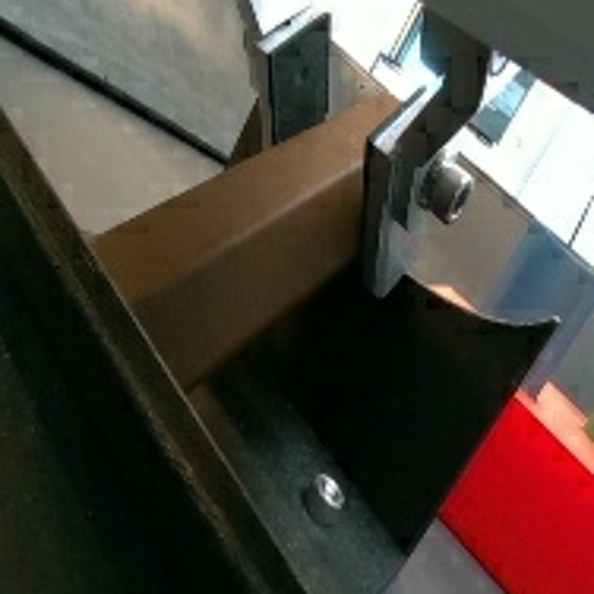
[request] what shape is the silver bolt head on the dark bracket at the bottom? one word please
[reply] round
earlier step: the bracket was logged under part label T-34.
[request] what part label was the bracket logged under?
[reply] it was logged under T-34.
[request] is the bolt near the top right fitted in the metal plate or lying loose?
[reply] it's fitted in the metal plate.
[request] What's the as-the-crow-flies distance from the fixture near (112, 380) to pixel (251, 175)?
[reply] roughly 56 millimeters
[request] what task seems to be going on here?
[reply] hard to tell, maybe handling metal parts
